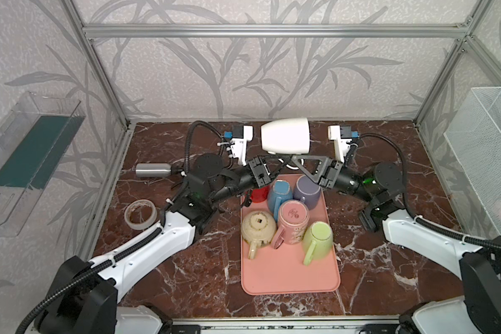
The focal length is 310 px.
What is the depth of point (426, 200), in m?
1.010
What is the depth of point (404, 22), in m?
0.974
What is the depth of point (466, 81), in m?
1.018
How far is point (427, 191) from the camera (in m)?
1.037
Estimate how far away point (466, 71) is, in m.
1.017
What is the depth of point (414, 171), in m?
1.086
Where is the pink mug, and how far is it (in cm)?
(293, 213), 85.6 cm
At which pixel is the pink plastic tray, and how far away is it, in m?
(319, 213), 0.982 m
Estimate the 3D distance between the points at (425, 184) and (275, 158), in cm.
66.1
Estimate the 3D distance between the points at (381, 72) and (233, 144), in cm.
71.6
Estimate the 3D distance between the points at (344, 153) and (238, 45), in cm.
56.1
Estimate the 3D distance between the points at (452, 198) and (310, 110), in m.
0.596
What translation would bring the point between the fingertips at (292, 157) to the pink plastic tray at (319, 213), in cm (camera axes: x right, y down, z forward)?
11.7, 18.6, 27.6
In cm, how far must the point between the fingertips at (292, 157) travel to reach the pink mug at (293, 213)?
21.8
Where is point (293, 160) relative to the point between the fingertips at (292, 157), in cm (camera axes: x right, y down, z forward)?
0.1, 0.6, -0.9
